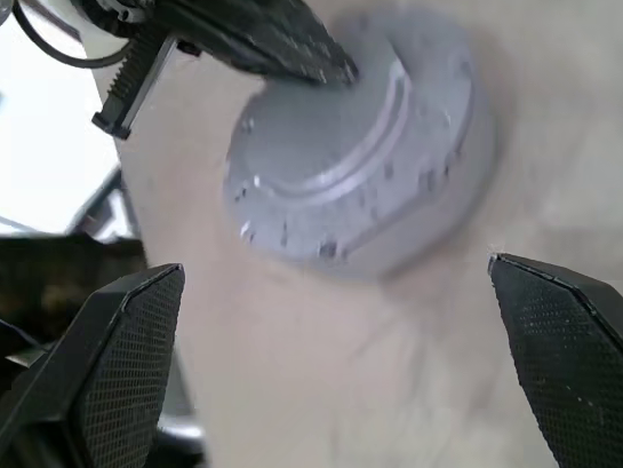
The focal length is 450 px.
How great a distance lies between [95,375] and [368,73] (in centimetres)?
10.8

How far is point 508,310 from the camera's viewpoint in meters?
0.096

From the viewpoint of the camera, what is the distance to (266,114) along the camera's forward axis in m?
0.152

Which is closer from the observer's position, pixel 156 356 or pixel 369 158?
pixel 156 356

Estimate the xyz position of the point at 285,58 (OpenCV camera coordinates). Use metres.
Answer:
(-0.008, -0.051, 0.132)

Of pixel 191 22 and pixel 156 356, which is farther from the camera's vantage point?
pixel 191 22

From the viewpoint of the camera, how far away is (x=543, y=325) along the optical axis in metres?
0.081

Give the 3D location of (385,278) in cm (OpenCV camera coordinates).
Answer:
(2.5, 1.5, 15.3)

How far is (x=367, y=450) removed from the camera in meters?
0.137

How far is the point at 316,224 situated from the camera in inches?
5.28

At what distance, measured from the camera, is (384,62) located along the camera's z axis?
0.430ft

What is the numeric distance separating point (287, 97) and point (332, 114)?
2.1 cm

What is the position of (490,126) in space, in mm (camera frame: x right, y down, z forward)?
(54, -32, 137)

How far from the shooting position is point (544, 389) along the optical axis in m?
0.081

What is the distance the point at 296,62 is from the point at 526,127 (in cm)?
7.2

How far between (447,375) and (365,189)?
58mm

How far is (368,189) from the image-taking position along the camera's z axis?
127 millimetres

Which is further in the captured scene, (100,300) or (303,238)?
(303,238)

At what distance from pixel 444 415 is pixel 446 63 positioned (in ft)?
0.322

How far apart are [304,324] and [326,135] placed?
7.1 cm

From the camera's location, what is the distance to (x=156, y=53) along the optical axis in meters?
0.159
